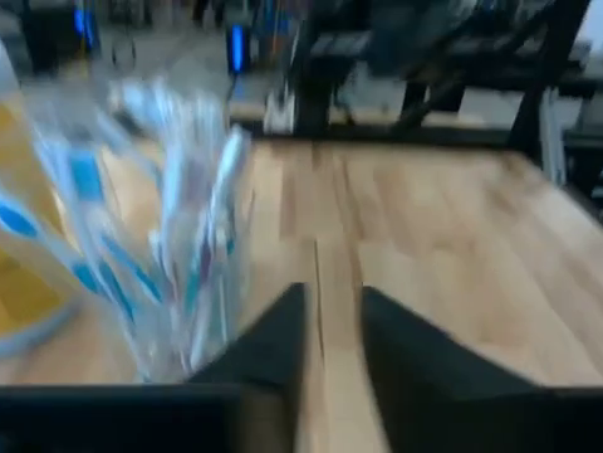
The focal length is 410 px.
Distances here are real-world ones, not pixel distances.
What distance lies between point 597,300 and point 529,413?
1.332 ft

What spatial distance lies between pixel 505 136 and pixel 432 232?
32.8 centimetres

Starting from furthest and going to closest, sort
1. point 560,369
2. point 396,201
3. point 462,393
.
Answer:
point 396,201 > point 560,369 > point 462,393

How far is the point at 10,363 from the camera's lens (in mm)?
313

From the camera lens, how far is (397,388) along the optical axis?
73 millimetres

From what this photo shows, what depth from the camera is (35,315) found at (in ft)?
1.043

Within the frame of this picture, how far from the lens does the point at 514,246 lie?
16.84 inches

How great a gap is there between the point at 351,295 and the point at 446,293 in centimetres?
8.7

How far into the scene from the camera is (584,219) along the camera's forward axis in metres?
0.470

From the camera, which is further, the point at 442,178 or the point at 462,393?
the point at 442,178

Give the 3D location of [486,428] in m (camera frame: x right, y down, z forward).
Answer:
(0.021, 0.023, 0.046)

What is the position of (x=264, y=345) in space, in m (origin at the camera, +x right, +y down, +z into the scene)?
(-0.007, 0.021, 0.071)

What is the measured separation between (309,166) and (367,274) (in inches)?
9.49

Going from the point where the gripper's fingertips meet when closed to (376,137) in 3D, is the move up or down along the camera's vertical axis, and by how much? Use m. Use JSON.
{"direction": "up", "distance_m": 0.163}

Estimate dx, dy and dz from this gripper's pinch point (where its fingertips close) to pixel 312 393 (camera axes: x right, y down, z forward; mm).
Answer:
(-1, 99, 180)

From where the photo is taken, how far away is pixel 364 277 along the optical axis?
393 millimetres

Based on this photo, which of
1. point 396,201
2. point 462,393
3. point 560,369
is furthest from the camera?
point 396,201

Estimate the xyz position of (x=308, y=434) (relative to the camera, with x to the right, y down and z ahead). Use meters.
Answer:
(0.004, 0.137, 0.265)

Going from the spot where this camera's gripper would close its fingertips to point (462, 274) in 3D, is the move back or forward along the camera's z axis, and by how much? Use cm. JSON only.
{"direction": "forward", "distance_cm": 28.2}

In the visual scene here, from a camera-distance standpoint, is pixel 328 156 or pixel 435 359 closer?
pixel 435 359

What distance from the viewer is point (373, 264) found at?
409 millimetres

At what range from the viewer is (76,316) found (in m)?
0.351

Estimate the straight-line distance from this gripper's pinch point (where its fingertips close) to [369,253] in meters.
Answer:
0.321

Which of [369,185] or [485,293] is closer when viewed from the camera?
[485,293]

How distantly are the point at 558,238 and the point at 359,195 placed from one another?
22.5 centimetres

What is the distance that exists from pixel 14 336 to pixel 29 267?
60 millimetres

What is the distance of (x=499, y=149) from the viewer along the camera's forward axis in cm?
65.7
